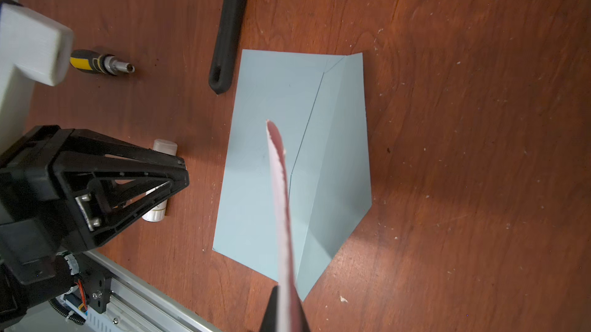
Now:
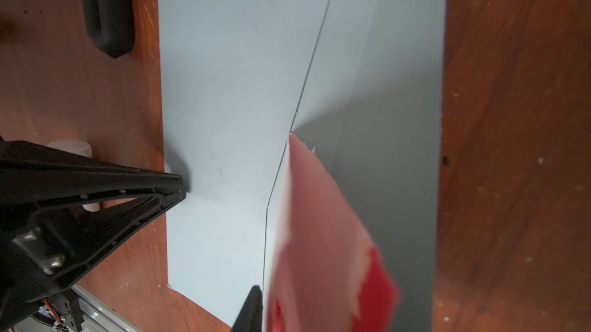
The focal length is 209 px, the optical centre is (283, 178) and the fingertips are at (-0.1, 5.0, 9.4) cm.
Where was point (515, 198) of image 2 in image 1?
[417, 166]
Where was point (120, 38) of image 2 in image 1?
[225, 85]
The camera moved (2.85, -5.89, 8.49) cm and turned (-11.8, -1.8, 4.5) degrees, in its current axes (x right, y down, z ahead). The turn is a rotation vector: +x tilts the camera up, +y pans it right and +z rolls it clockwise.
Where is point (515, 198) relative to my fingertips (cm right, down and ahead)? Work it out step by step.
Same point in image 1: (417, 166)
Lens distortion: small
Without the rotation = (417, 166) rotated by (11.8, 1.8, -4.5) degrees = (429, 109)
Shift in y = 109 − 198 = -89 px
Pixels from centre = 109 − 178 = -69 px
Depth = (focal length × move down − pixels from centre × move ahead) ÷ shift = (209 × (-5.89) − (-69) × 8.49) ÷ (-89) = (-1231.01 − (-585.81)) ÷ (-89) = -645.2 ÷ (-89) = 7.2 cm
Right of the camera = (x − centre x) × depth ÷ focal length = (515 − 283) × 7.2 ÷ 209 = 8.0 cm
Down from the camera = (y − centre y) × depth ÷ focal length = (198 − 178) × 7.2 ÷ 209 = 0.7 cm
From the fingertips = (right, down, depth) − fingertips = (8.0, 0.7, 7.2) − (-0.1, 5.0, 9.4) = (8.1, -4.3, -2.2) cm
Would closing now pinch that exact spot? no
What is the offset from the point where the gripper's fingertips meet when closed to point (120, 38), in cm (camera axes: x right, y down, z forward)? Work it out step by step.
Same point in image 1: (225, 85)
Lens distortion: small
Without the rotation = (225, 85) rotated by (11.8, 1.8, -4.5) degrees = (216, 34)
Shift in x = 216 − 120 = 96 px
Pixels from centre = 216 − 283 = -67 px
Depth = (focal length × move right − pixels from centre × move ahead) ÷ shift = (209 × 2.85 − (-67) × 8.49) ÷ 96 = (595.65 − (-568.83)) ÷ 96 = 1164.48 ÷ 96 = 12.1 cm
Right of the camera ≈ -9.4 cm
Down from the camera ≈ -7.6 cm
From the fingertips = (right, down, depth) − fingertips = (-9.4, -7.6, 12.1) − (-0.1, 5.0, 9.4) = (-9.3, -12.6, 2.7) cm
Would closing now pinch that exact spot? no
